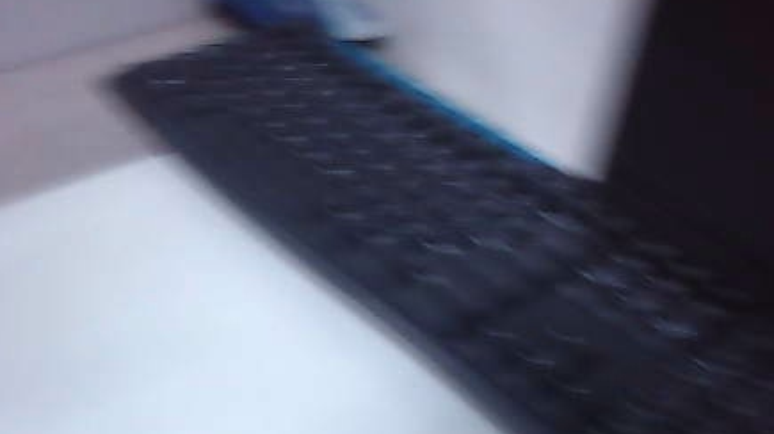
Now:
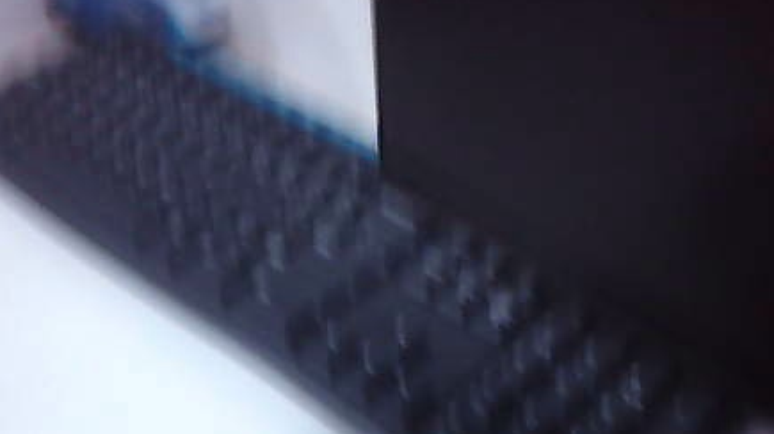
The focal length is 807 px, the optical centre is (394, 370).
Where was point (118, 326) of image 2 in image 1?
[273, 292]
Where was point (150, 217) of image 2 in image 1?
[316, 189]
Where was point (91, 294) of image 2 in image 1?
[247, 257]
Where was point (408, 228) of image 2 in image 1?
[577, 233]
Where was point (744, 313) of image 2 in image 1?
out of view
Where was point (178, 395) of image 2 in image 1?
[332, 367]
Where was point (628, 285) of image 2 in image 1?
out of view
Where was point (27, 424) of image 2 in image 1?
[181, 374]
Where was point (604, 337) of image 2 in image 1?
out of view
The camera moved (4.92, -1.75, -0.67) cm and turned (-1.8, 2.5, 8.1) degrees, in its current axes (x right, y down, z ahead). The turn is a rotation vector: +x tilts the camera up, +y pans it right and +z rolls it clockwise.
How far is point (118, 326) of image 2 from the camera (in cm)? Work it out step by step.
In image 1: (273, 292)
Lens distortion: small
Corrected for the turn = (273, 292) rotated by (1.8, -2.5, -8.1) degrees = (225, 286)
Parallax in x = 225 − 118 = 107 px
Pixels from centre = 225 − 394 = -169 px
Depth = (focal length × move right − pixels from centre × move ahead) ÷ parallax = (807 × 4.92 − (-169) × (-0.67)) ÷ 107 = (3970.44 − 113.23) ÷ 107 = 3857.21 ÷ 107 = 36.0 cm
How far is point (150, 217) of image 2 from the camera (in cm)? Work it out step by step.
In image 1: (316, 189)
Lens distortion: small
Corrected for the turn = (316, 189) rotated by (1.8, -2.5, -8.1) degrees = (253, 177)
Parallax in x = 253 − 150 = 103 px
Pixels from centre = 253 − 394 = -141 px
Depth = (focal length × move right − pixels from centre × move ahead) ÷ parallax = (807 × 4.92 − (-141) × (-0.67)) ÷ 103 = (3970.44 − 94.47) ÷ 103 = 3875.97 ÷ 103 = 37.6 cm
